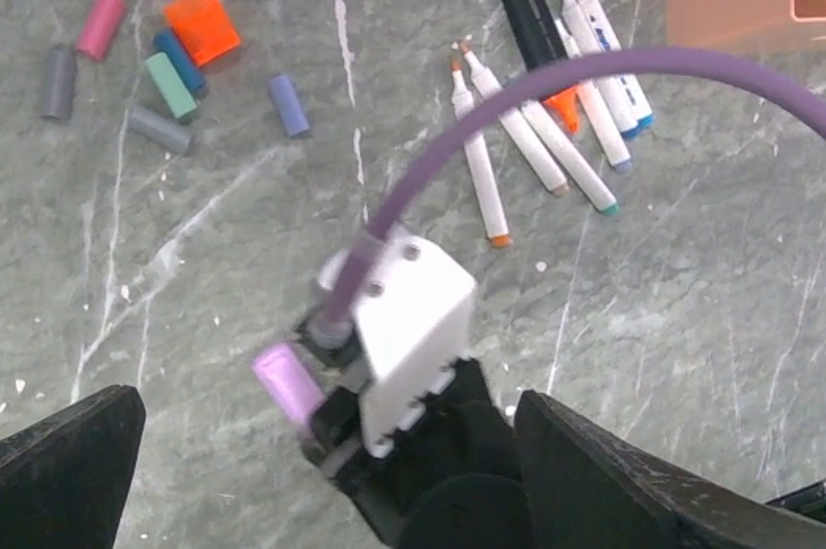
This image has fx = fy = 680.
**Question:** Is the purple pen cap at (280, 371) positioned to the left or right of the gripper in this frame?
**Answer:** Left

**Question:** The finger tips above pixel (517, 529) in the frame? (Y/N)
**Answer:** Y

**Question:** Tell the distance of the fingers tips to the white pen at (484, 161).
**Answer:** 28.9 centimeters

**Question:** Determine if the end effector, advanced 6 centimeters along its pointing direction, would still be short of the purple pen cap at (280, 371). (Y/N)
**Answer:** Y

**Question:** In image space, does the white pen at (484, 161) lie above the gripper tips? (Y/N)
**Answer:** Y

